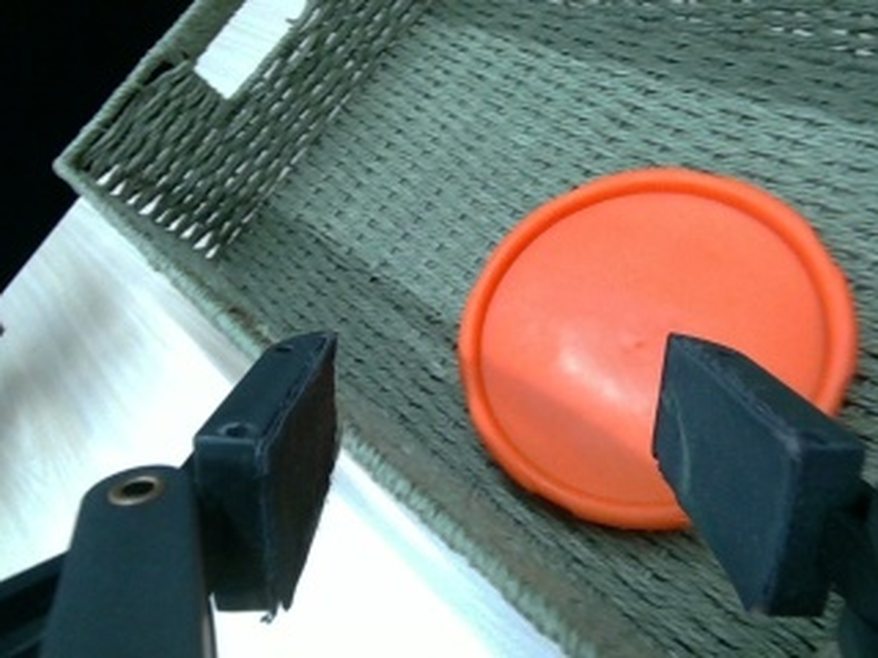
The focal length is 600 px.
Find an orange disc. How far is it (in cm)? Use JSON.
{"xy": [626, 313], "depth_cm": 24.7}
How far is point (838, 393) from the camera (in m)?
0.202
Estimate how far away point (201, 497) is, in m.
0.070
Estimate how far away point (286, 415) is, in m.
0.076
